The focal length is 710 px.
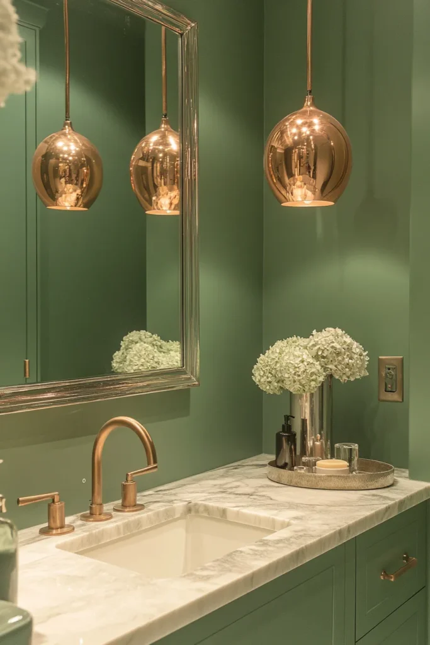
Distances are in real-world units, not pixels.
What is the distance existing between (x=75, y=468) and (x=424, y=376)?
3.24ft

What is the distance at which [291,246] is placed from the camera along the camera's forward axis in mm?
2367

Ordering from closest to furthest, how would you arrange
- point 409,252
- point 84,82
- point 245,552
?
point 245,552 → point 84,82 → point 409,252

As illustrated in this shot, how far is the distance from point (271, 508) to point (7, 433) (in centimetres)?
64

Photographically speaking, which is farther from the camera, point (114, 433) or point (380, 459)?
point (380, 459)

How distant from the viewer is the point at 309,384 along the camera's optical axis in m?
1.98

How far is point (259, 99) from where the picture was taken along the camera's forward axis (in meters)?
2.40

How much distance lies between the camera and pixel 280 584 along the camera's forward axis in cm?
141

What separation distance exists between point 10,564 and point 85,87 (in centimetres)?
114

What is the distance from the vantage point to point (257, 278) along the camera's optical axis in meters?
2.40

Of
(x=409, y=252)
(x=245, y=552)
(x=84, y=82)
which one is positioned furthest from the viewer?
(x=409, y=252)

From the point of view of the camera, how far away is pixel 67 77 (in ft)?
5.47

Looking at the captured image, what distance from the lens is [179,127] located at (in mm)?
2021

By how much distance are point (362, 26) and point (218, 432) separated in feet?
4.39

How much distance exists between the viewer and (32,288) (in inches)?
62.4

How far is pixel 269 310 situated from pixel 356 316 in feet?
1.05

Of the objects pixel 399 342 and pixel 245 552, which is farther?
pixel 399 342

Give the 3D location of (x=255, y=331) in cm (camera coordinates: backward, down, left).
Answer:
(-239, 3, -14)

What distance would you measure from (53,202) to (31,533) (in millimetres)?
740

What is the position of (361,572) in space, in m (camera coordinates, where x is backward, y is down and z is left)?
(-1.68, 0.59, -0.34)

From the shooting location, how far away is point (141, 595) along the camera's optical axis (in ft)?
3.93

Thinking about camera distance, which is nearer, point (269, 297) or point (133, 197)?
point (133, 197)

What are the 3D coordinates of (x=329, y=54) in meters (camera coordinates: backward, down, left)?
(-2.28, -0.86, -0.37)
